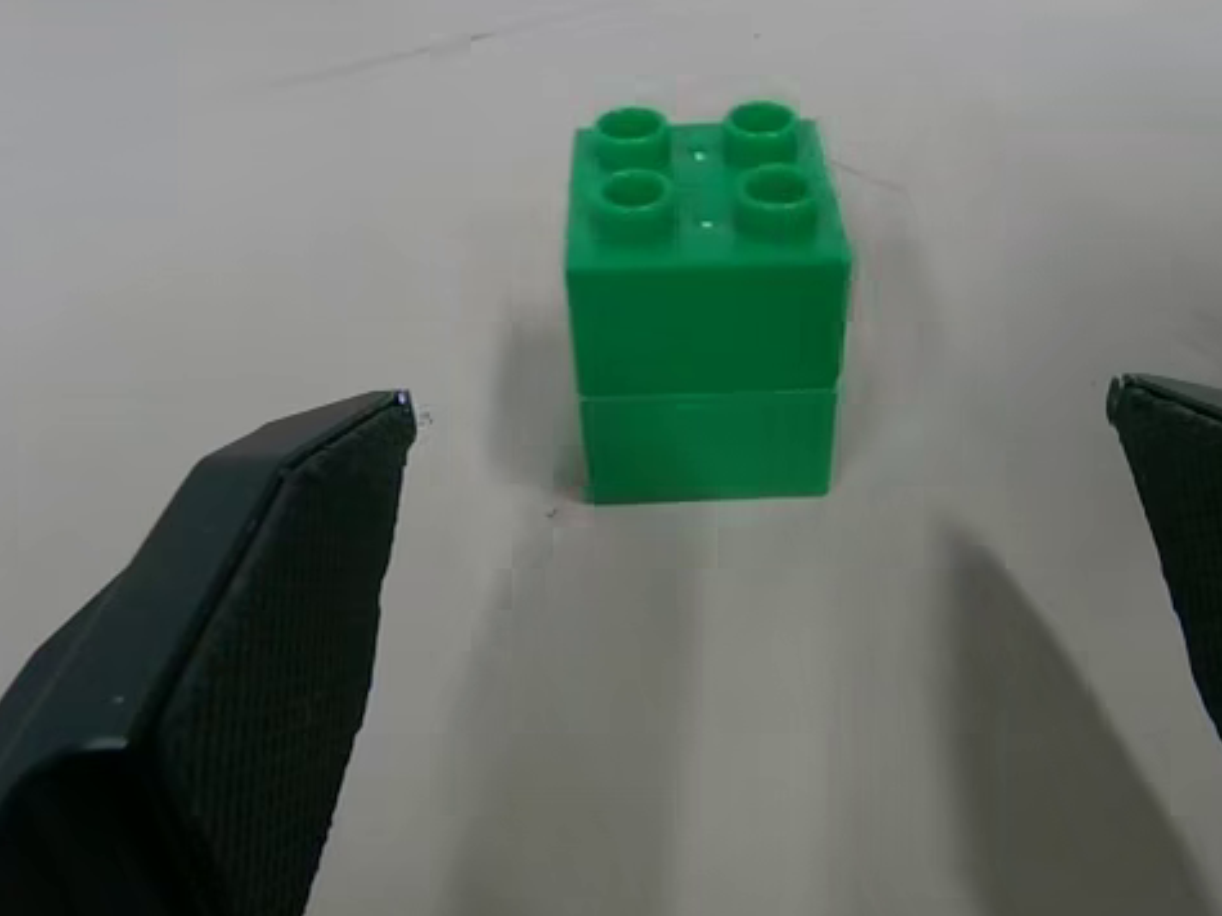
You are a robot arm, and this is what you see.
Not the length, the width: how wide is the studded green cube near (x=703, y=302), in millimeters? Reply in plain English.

The studded green cube near (x=703, y=302) is roughly 30 millimeters across.

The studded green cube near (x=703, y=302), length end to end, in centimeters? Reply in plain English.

In the real world, the longest dimension of the studded green cube near (x=703, y=302) is about 4.7 centimeters.

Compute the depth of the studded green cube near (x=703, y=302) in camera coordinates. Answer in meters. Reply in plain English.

The studded green cube near (x=703, y=302) is at a depth of 0.110 meters.

